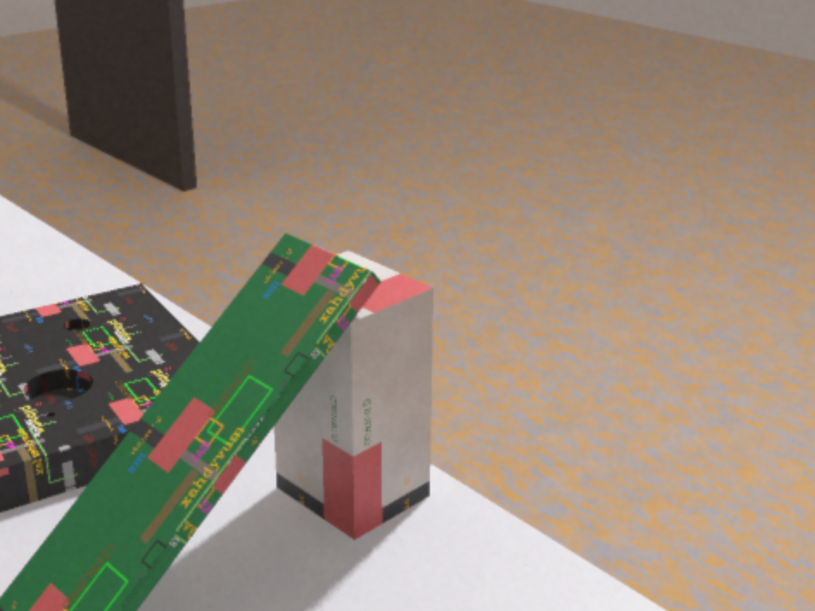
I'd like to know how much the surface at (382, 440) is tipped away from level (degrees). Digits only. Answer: 90
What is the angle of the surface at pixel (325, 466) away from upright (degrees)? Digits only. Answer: 0
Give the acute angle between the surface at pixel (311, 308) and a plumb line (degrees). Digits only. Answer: 53
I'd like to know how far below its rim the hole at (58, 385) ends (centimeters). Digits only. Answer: 1.4
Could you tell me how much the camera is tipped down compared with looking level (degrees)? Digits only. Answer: 26
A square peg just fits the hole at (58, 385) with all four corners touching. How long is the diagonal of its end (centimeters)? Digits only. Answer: 4.0
